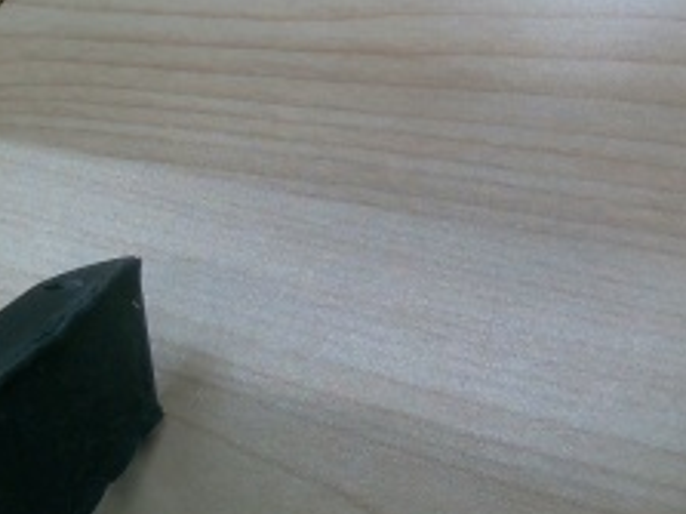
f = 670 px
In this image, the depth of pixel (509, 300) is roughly 0.103 meters.
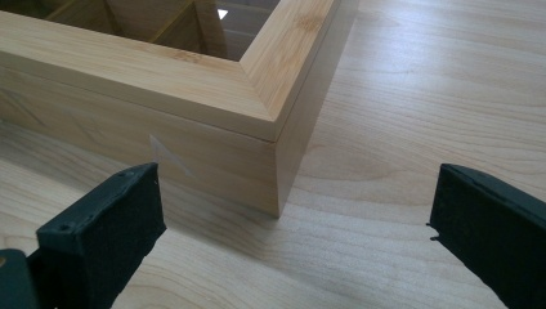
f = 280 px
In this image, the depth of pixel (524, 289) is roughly 0.064 meters.
